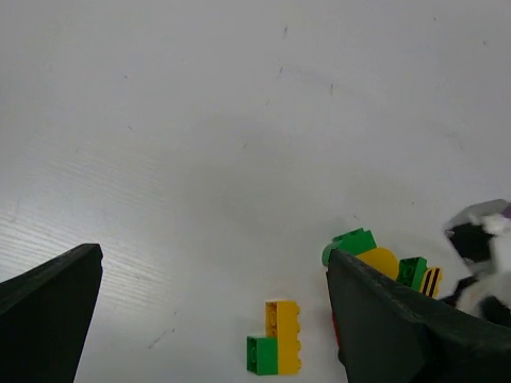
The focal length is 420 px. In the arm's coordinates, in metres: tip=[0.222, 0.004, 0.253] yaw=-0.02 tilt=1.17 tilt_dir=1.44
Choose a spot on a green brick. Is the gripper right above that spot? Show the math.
Green brick: pixel (412, 267)
Where the gripper would land: (150, 298)
Error right in the image ≈ 0.261 m
Error up in the image ≈ 0.036 m
Image right, in the arm's axes = (cos(yaw), sin(yaw)) = (cos(-0.02), sin(-0.02)) = (1.000, -0.020)
Image up, in the arm's axes = (-sin(yaw), cos(yaw)) = (0.020, 1.000)
Move = error right × image right + error up × image up = 0.261 × (1.000, -0.020) + 0.036 × (0.020, 1.000) = (0.262, 0.031) m
New position = tip + move = (0.222, 0.004) + (0.262, 0.031) = (0.484, 0.035) m
Length of the move = √(0.262² + 0.031²) = 0.264 m
Lined up (within 0.02 m)? 0.264 ≥ 0.02, so no
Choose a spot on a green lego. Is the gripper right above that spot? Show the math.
Green lego: pixel (263, 349)
Where the gripper would land: (150, 298)
Error right in the image ≈ 0.097 m
Error up in the image ≈ -0.043 m
Image right, in the arm's axes = (cos(yaw), sin(yaw)) = (cos(-0.02), sin(-0.02)) = (1.000, -0.020)
Image up, in the arm's axes = (-sin(yaw), cos(yaw)) = (0.020, 1.000)
Move = error right × image right + error up × image up = 0.097 × (1.000, -0.020) + (-0.043) × (0.020, 1.000) = (0.096, -0.045) m
New position = tip + move = (0.222, 0.004) + (0.096, -0.045) = (0.318, -0.041) m
Length of the move = √(0.096² + (-0.045)²) = 0.106 m
Lined up (within 0.02 m)? 0.106 ≥ 0.02, so no
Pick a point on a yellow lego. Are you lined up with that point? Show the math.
Yellow lego: pixel (379, 259)
Where the gripper would land: (150, 298)
Error right in the image ≈ 0.217 m
Error up in the image ≈ 0.041 m
Image right, in the arm's axes = (cos(yaw), sin(yaw)) = (cos(-0.02), sin(-0.02)) = (1.000, -0.020)
Image up, in the arm's axes = (-sin(yaw), cos(yaw)) = (0.020, 1.000)
Move = error right × image right + error up × image up = 0.217 × (1.000, -0.020) + 0.041 × (0.020, 1.000) = (0.218, 0.037) m
New position = tip + move = (0.222, 0.004) + (0.218, 0.037) = (0.440, 0.041) m
Length of the move = √(0.218² + 0.037²) = 0.221 m
Lined up (within 0.02 m)? 0.221 ≥ 0.02, so no
